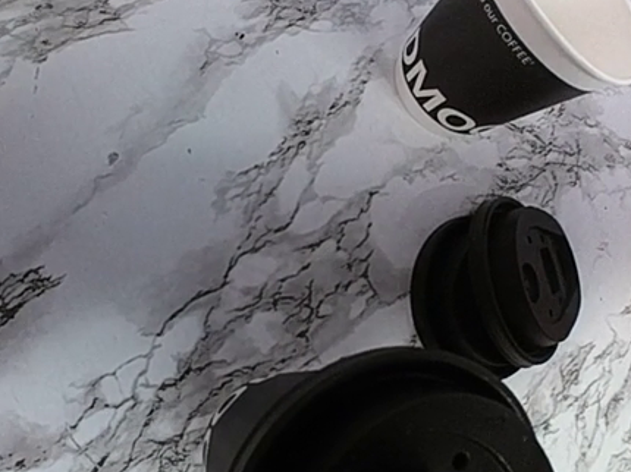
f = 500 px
What is the depth value of the spot at (94, 15), in inches? Number only. 8.1
distance camera the spot at (553, 370)
[inches] Number only. 10.5
What distance is there between the spot at (197, 288) and the spot at (553, 370), in inches? Number only. 8.3
From the camera, how far is the spot at (295, 176), in inches? Number only. 9.0
Camera-to-spot at (197, 288) range, in inches? Number only. 7.9
What is the distance between the camera and the spot at (358, 239), in inches? Number only. 9.2
Checking: how far is the spot at (316, 197) from my camera right now, in inches? Number only. 9.0
